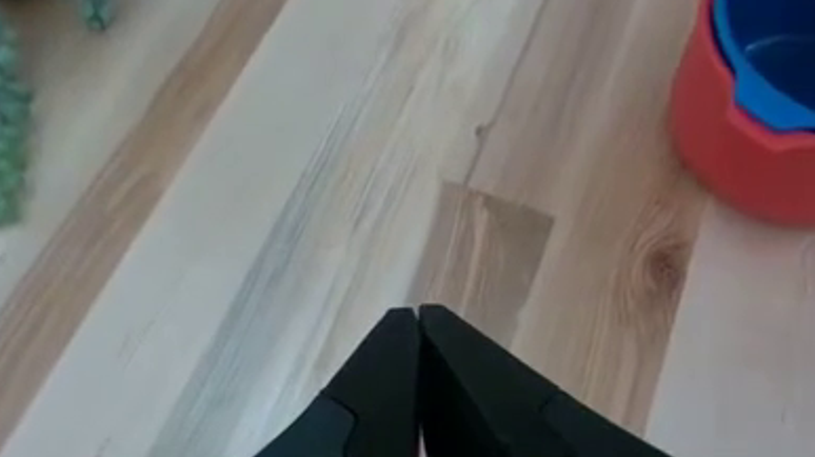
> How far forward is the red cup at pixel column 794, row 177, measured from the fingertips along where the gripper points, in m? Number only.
0.085
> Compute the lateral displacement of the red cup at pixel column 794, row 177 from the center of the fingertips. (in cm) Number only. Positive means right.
11.3
